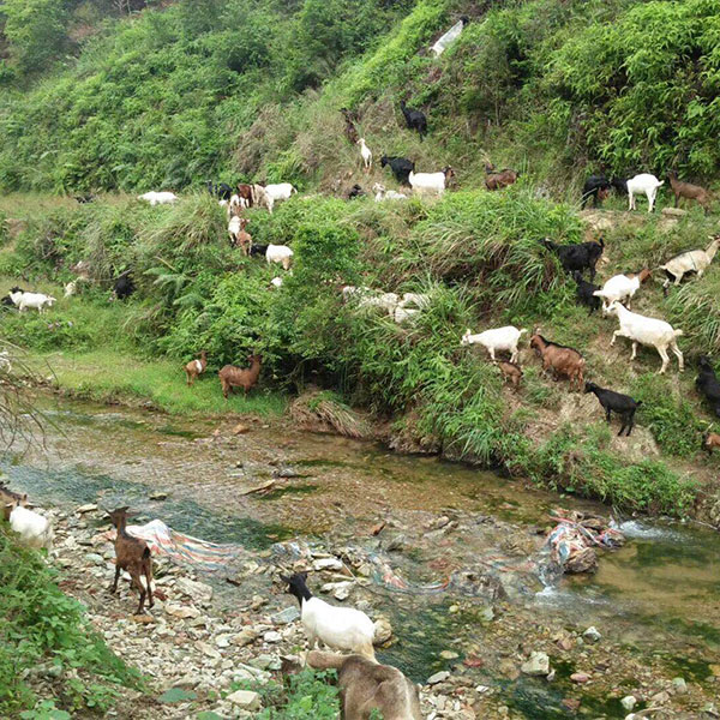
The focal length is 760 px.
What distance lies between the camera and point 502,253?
13844 mm

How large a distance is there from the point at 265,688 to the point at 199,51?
2988 centimetres

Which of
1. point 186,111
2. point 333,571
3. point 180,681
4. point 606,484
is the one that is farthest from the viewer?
point 186,111

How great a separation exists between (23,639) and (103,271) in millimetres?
15271

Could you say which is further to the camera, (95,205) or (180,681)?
(95,205)

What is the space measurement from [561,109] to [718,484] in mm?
9461

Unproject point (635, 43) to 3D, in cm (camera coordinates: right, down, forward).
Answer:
(555, -637, 1533)

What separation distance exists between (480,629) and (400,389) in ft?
18.8

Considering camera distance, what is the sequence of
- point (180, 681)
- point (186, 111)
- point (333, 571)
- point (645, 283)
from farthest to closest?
point (186, 111), point (645, 283), point (333, 571), point (180, 681)

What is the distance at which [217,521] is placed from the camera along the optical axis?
33.5ft

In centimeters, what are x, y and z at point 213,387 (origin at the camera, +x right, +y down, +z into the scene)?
(-293, 54, 1514)

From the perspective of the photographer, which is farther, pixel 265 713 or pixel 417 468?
pixel 417 468

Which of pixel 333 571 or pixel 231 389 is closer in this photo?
pixel 333 571

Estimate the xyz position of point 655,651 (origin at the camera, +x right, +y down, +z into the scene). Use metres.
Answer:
(2.93, 2.89, 7.55)

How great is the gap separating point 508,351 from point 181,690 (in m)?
8.57

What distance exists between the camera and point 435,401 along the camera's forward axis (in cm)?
1254

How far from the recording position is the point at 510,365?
12539 mm

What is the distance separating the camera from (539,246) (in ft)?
44.3

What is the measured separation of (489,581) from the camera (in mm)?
8750

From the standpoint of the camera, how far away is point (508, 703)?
22.2 feet

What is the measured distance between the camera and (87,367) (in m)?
16.3

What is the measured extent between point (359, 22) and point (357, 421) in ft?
60.2

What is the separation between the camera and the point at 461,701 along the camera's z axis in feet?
22.2
